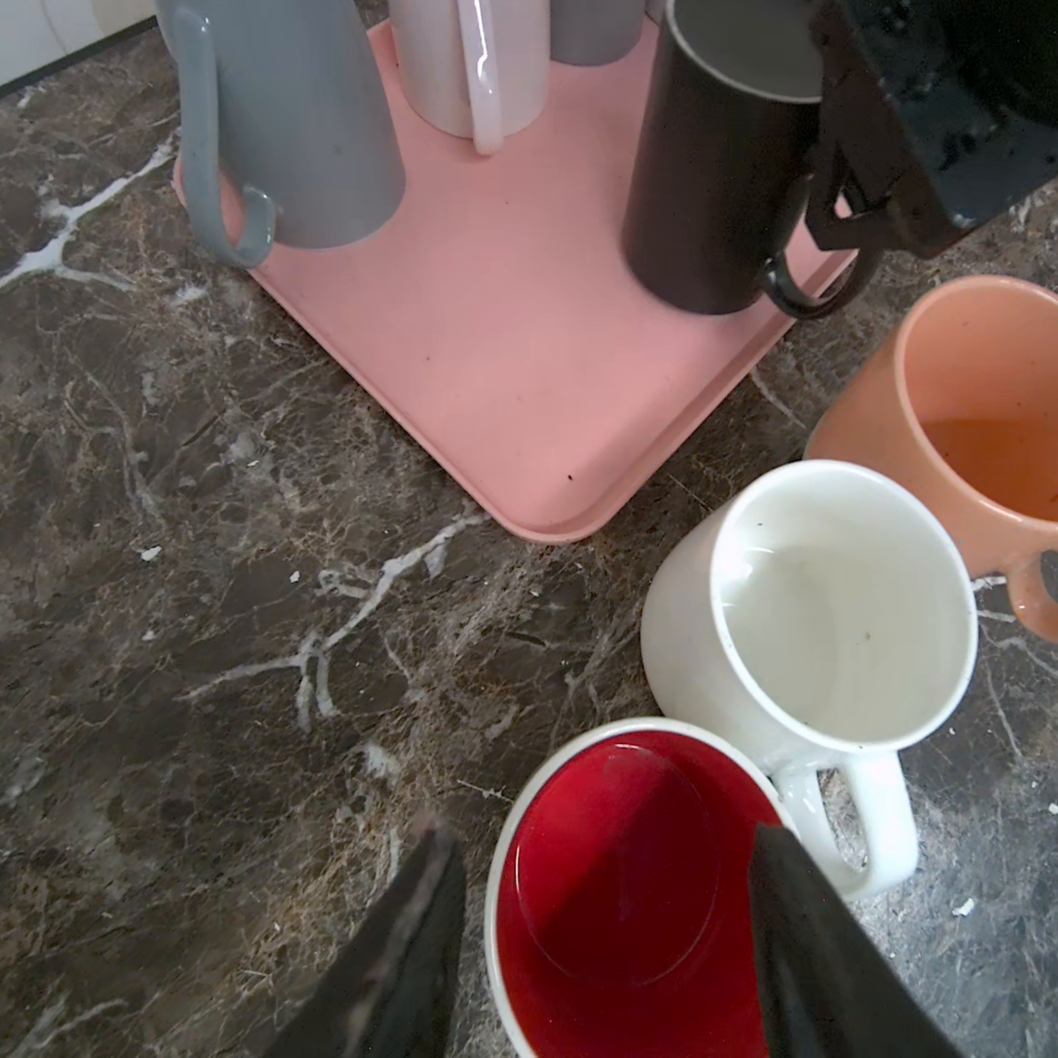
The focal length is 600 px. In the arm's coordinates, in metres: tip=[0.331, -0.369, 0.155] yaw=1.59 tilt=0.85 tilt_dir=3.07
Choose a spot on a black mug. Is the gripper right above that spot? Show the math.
Black mug: at (714, 176)
Where the gripper would land: (565, 820)
Gap right in the picture: about 0.051 m
Gap up in the picture: about 0.217 m
Picture right, in the arm's axes = (cos(yaw), sin(yaw)) = (cos(1.59), sin(1.59)) = (-0.019, 1.000)
Picture up, in the arm's axes = (-sin(yaw), cos(yaw)) = (-1.000, -0.019)
Move = gap right * picture right + gap up * picture up = 0.051 * (-0.019, 1.000) + 0.217 * (-1.000, -0.019) = (-0.218, 0.047) m
New position = tip + move = (0.331, -0.369) + (-0.218, 0.047) = (0.113, -0.322) m
Distance to move = sqrt((-0.218)^2 + 0.047^2) = 0.223 m
Lined up (within 0.02 m)? 0.223 >= 0.02, so no
